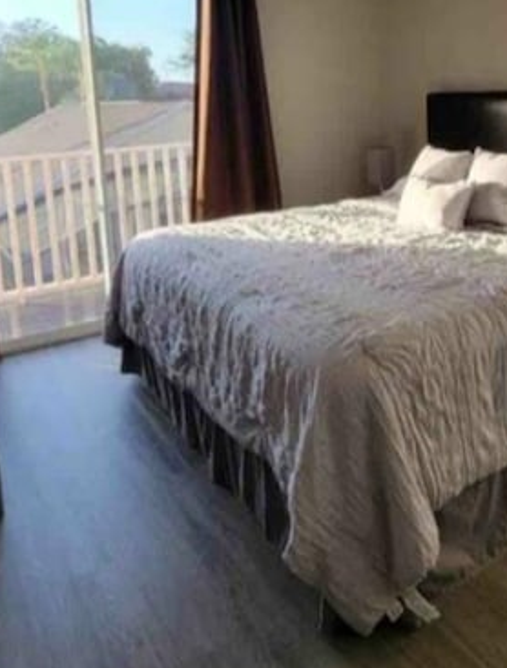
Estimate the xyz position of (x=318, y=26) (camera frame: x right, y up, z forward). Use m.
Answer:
(0.43, 2.13, 4.43)

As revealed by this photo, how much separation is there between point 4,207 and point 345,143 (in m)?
2.29

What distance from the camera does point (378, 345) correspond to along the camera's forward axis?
1918mm

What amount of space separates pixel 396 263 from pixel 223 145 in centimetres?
201

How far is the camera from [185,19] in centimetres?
409

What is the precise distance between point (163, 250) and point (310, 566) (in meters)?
1.55

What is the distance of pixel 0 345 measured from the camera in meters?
4.21

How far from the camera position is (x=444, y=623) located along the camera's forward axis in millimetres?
2026

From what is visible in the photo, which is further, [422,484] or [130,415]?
[130,415]

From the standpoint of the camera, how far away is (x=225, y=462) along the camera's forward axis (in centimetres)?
272

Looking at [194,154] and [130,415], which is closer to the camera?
[130,415]

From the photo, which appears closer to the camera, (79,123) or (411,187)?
(411,187)

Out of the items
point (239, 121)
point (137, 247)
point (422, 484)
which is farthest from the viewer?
point (239, 121)

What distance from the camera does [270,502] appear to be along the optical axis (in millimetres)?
2394

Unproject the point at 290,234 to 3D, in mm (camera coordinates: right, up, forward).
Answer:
(175, 464, 3134)

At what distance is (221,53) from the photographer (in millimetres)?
4035

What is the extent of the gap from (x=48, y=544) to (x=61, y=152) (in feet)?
8.62

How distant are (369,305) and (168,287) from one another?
0.98 m

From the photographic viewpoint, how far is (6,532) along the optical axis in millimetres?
2672

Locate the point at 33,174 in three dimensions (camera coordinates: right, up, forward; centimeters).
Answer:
(-136, 103, 443)

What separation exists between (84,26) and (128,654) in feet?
10.4

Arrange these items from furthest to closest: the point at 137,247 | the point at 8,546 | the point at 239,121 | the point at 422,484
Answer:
the point at 239,121
the point at 137,247
the point at 8,546
the point at 422,484

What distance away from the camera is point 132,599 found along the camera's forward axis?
2.28 metres
